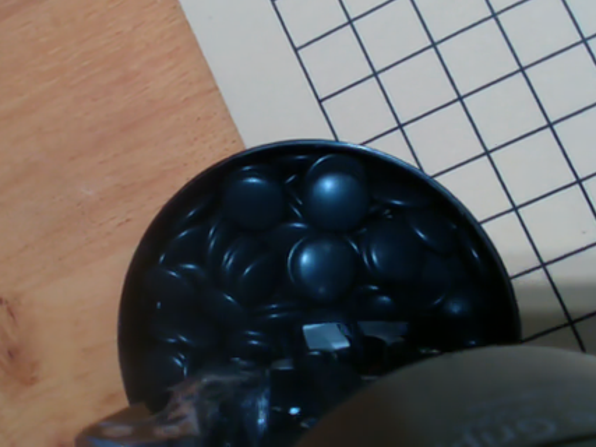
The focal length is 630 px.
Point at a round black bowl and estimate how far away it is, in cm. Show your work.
Pixel: (310, 236)
Endpoints: (126, 281), (487, 240)
Apparent span = sqrt((487 - 126)**2 + (281 - 240)**2) = 363 px
Real span ~ 11.9 cm
Distance from the camera = focal length * real span / apparent span = 630 * 11.9 / 363 = 20.7 cm
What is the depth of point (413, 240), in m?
0.20
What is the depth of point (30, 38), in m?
0.28
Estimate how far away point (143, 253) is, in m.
0.22
